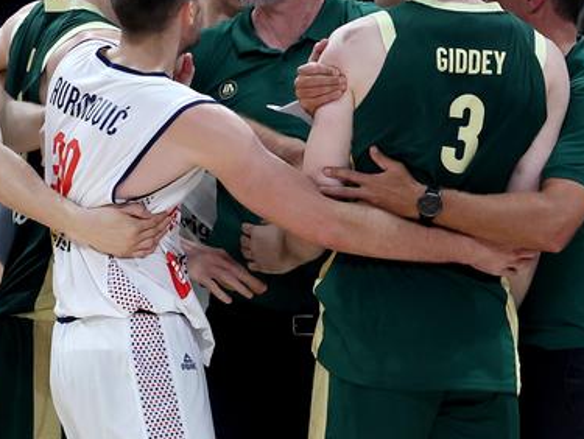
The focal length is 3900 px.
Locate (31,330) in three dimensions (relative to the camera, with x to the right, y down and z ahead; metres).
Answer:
(-0.76, 0.33, 11.40)

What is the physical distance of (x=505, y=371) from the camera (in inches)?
390

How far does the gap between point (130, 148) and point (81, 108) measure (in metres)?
0.23

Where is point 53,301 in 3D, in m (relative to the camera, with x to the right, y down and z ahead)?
(-0.69, 0.24, 11.30)

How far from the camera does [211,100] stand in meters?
9.96

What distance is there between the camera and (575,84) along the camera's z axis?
10692mm

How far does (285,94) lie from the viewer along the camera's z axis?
1140cm

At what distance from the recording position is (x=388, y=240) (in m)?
9.80

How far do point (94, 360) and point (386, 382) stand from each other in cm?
77

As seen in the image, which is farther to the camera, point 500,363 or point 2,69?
point 2,69

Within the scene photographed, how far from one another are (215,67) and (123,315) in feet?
5.98

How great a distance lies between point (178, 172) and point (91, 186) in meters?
0.24

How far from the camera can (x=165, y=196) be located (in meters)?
10.2

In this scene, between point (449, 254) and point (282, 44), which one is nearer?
point (449, 254)

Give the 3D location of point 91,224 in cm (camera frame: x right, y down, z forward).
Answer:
(-51, 1, 994)

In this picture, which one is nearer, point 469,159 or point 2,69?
point 469,159

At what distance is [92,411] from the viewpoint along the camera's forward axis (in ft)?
32.6

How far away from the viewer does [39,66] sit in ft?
37.0

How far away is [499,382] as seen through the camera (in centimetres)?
985

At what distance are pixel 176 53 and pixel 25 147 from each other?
35.1 inches

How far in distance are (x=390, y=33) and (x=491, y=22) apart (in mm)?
272
